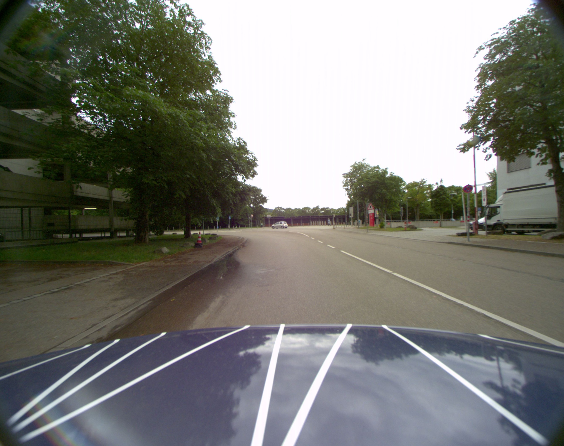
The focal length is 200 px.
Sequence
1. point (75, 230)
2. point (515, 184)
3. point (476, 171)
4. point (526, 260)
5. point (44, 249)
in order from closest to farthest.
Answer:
point (526, 260) < point (44, 249) < point (476, 171) < point (75, 230) < point (515, 184)

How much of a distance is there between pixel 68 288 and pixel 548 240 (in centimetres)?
1842

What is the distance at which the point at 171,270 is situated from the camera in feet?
24.2

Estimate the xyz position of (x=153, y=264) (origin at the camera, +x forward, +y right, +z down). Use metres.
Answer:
(8.12, -5.33, 1.63)

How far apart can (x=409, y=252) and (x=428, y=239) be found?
19.9ft

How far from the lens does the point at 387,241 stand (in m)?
13.8

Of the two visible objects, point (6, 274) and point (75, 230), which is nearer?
point (6, 274)

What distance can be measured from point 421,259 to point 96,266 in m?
12.1

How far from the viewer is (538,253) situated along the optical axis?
7.34 m

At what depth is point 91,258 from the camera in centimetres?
790

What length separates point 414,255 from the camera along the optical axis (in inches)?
337

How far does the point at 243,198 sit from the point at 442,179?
100ft

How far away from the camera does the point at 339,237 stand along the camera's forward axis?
17.7 metres

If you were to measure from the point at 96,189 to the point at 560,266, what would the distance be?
29.1 meters

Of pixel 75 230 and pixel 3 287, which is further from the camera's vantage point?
pixel 75 230

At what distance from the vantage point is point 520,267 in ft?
19.8

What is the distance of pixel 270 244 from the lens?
15.5 metres

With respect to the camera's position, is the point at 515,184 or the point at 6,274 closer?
the point at 6,274

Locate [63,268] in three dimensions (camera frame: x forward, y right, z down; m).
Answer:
(7.25, -8.05, 1.57)

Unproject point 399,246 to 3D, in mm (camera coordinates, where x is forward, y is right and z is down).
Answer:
(11236, 6608, 1204)

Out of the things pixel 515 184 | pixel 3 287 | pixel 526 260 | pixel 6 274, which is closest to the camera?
pixel 3 287

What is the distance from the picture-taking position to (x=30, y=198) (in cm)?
964

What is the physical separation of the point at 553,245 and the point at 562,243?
30.4 inches
